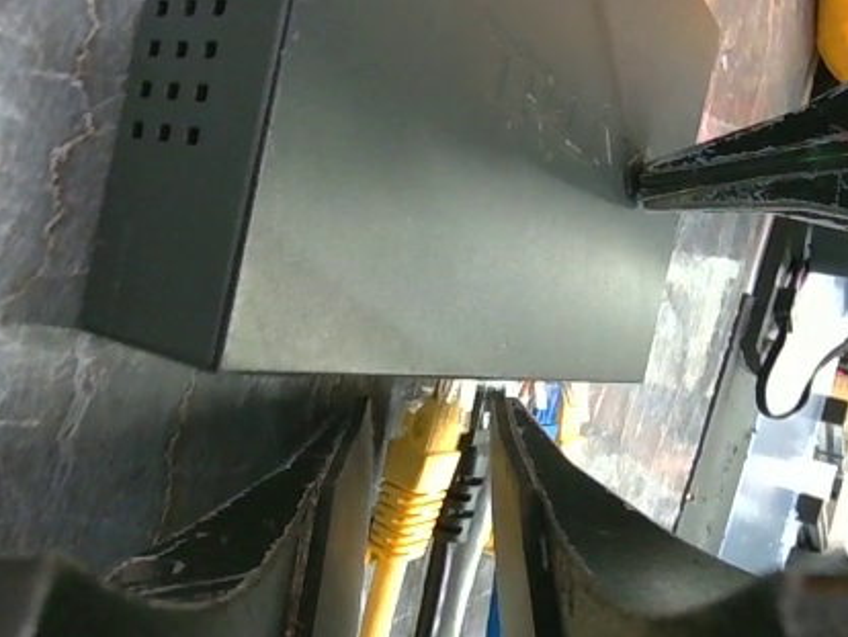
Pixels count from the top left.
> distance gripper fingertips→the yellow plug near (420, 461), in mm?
Roughly 9 mm.
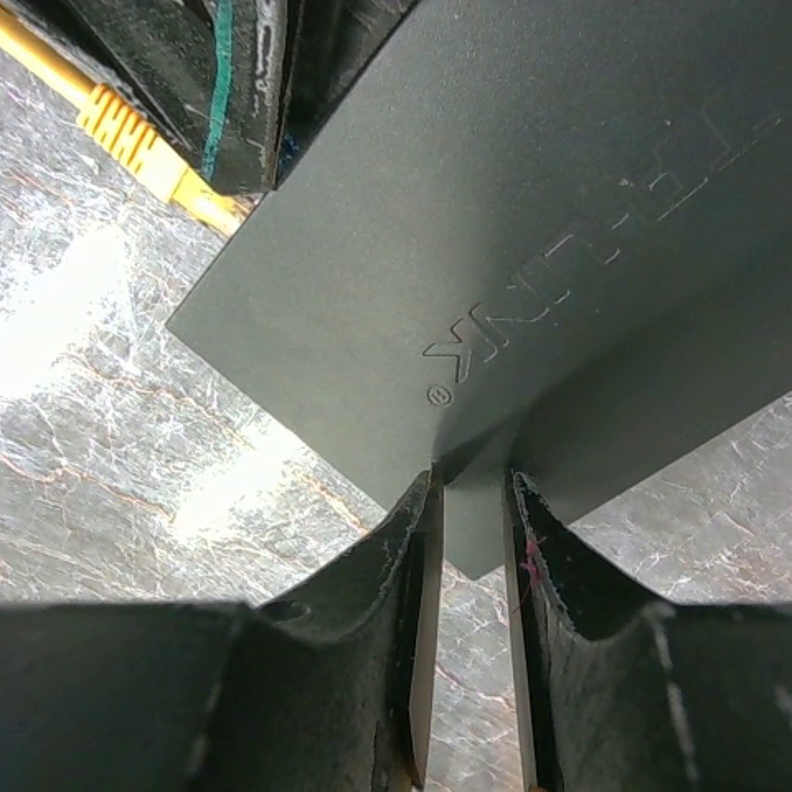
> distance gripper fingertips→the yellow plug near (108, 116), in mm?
Roughly 108 mm.
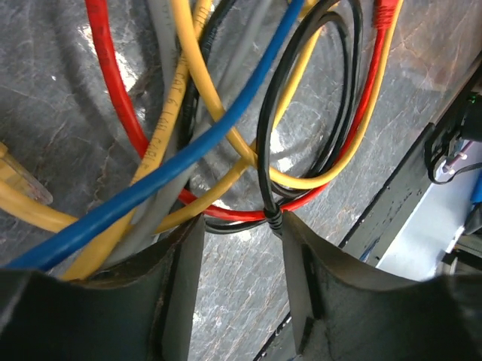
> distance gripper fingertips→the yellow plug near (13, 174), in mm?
Roughly 94 mm.
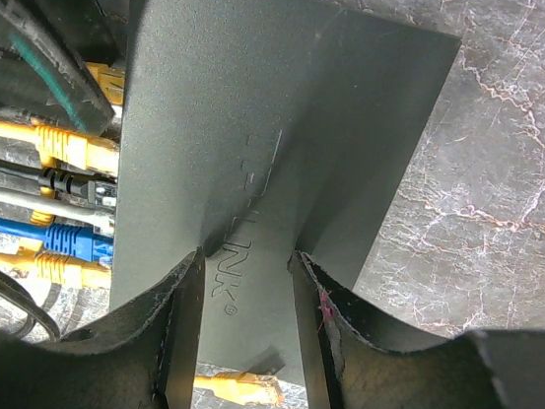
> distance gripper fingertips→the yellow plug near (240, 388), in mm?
Roughly 74 mm.
